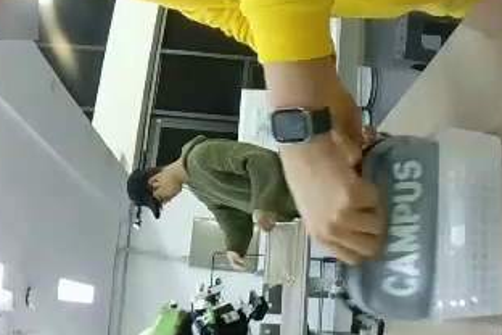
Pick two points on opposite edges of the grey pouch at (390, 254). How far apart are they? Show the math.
Real span ≈ 20.1 cm
Opposite edges: (385, 318), (401, 137)
Span in pixels = sqrt((401 - 385)^2 + (318 - 137)^2) = 182 px
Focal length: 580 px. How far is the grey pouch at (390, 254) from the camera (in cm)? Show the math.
Distance from the camera = focal length * real span / span in pixels = 580 * 20.1 / 182 = 64.1 cm
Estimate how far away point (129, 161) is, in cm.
515.1
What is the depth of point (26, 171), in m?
3.17
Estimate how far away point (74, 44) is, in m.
4.94
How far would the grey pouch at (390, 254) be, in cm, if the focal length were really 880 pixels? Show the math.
Distance from the camera = focal length * real span / span in pixels = 880 * 20.1 / 182 = 97.2 cm
